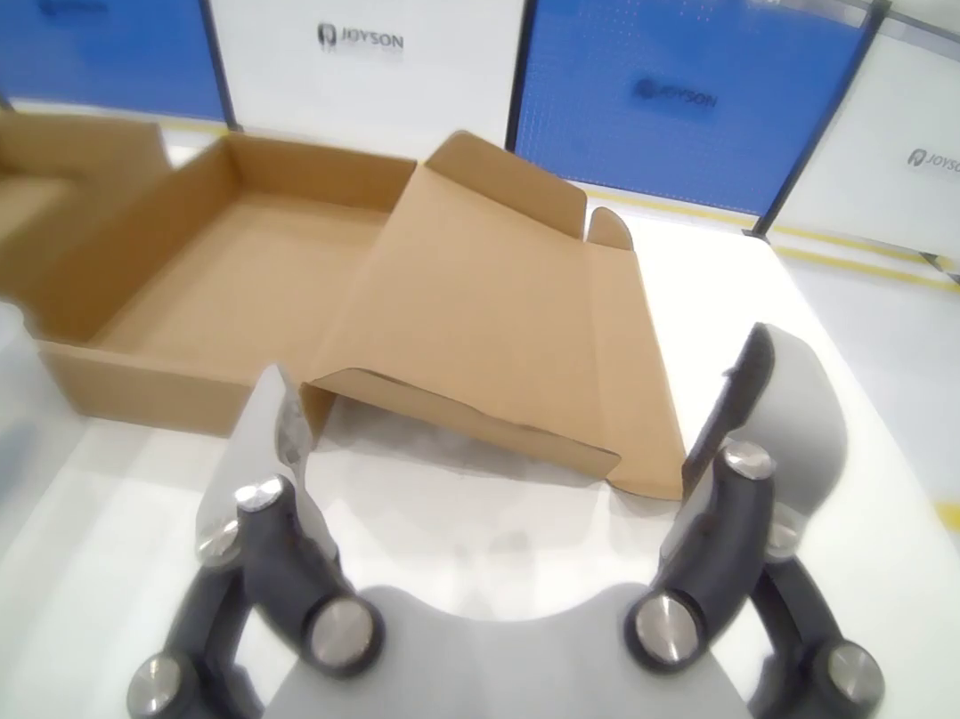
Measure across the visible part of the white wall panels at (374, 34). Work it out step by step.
True span ≈ 143.8 cm
Edge pixels: (214, 14), (516, 53)
Span in pixels = √((516 - 214)² + (53 - 14)²) = 305 px
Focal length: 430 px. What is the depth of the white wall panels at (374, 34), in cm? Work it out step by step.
Distance = focal length × true span / span in pixels = 430 × 143.8 / 305 = 202.7 cm
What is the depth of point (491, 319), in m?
0.34
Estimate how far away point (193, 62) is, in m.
2.05
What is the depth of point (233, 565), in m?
0.08
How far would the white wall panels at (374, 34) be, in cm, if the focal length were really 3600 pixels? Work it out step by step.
Distance = focal length × true span / span in pixels = 3600 × 143.8 / 305 = 1697.3 cm
